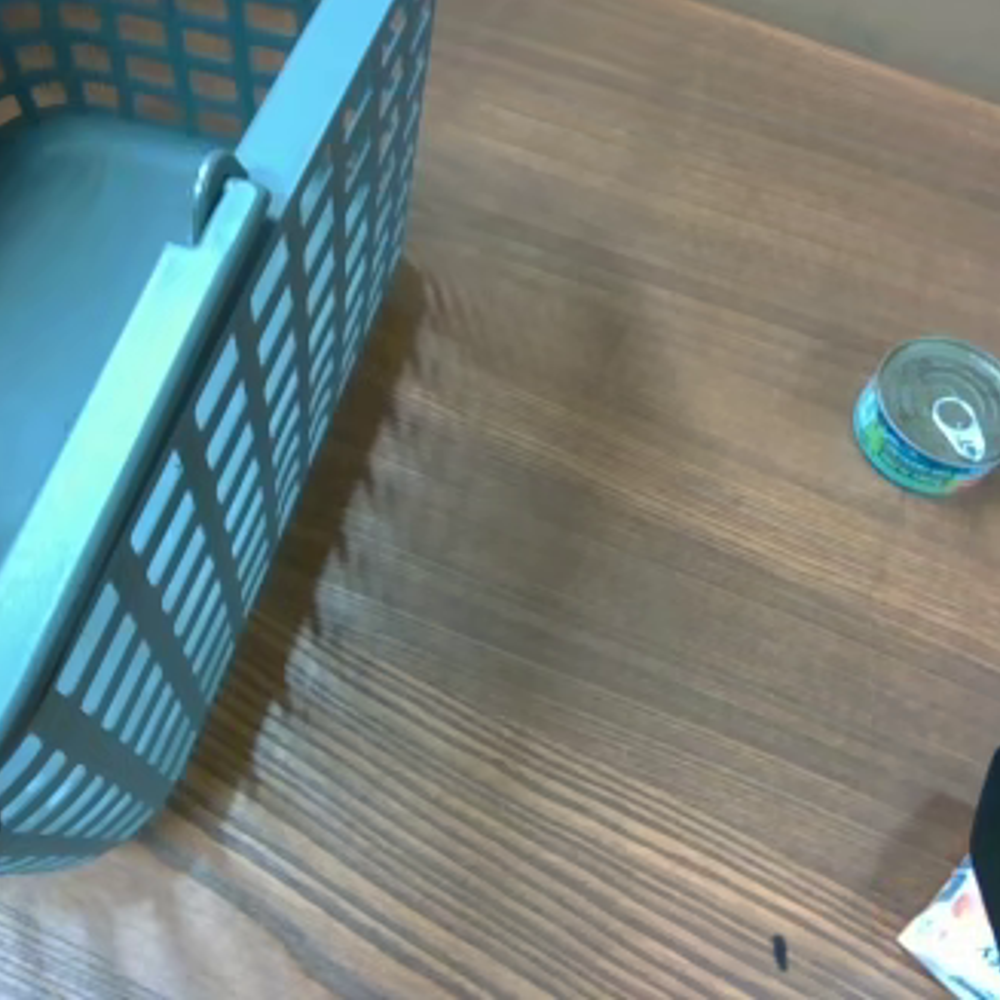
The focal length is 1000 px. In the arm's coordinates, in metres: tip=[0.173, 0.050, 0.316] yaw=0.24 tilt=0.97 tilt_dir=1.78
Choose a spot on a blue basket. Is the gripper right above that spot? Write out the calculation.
Blue basket: at (206, 359)
Going straight down, the gripper lands at: (432, 958)
Gap right in the picture ~ -0.049 m
Gap up in the picture ~ 0.089 m
Picture right, in the arm's axes = (cos(yaw), sin(yaw)) = (cos(0.24), sin(0.24)) = (0.971, 0.238)
Picture up, in the arm's axes = (-sin(yaw), cos(yaw)) = (-0.238, 0.971)
Move = gap right * picture right + gap up * picture up = -0.049 * (0.971, 0.238) + 0.089 * (-0.238, 0.971) = (-0.069, 0.075) m
Goal = tip + move = (0.173, 0.050) + (-0.069, 0.075) = (0.104, 0.125) m
Distance to move = sqrt((-0.069)**2 + 0.075**2) = 0.102 m
Lined up (within 0.02 m)? 0.102 >= 0.02, so no
